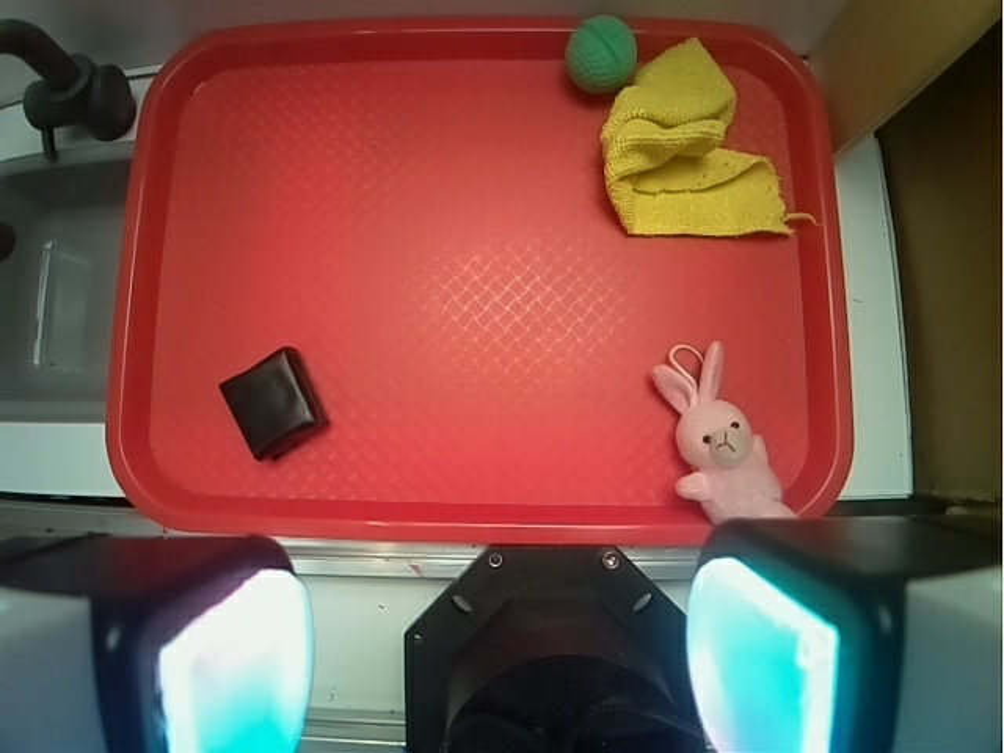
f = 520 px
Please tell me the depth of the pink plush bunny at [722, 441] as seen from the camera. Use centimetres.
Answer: 26.7 cm
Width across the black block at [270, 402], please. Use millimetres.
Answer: 46 mm
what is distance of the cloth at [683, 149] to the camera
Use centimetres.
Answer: 27.8 cm
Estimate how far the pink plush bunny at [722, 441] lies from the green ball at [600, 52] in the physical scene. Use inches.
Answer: 8.7 in
